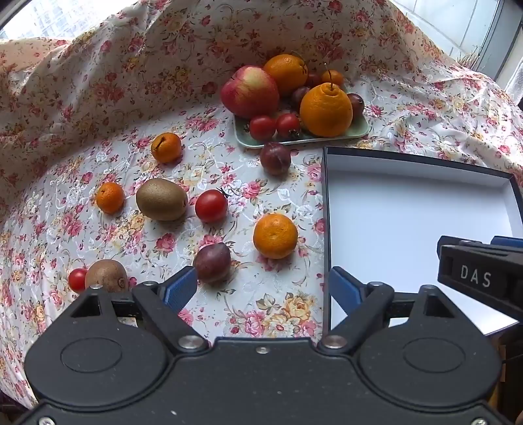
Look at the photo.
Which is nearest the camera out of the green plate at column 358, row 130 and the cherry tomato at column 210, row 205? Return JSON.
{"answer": "cherry tomato"}
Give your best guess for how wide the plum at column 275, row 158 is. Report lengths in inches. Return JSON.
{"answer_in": 1.4}
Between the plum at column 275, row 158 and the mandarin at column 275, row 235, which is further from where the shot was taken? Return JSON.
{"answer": "plum"}
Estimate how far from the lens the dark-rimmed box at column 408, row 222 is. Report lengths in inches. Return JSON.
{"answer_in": 9.7}
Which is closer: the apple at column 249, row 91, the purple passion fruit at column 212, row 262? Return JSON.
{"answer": "purple passion fruit"}
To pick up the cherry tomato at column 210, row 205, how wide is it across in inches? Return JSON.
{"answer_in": 1.4}
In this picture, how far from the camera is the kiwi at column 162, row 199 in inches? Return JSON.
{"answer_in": 9.4}
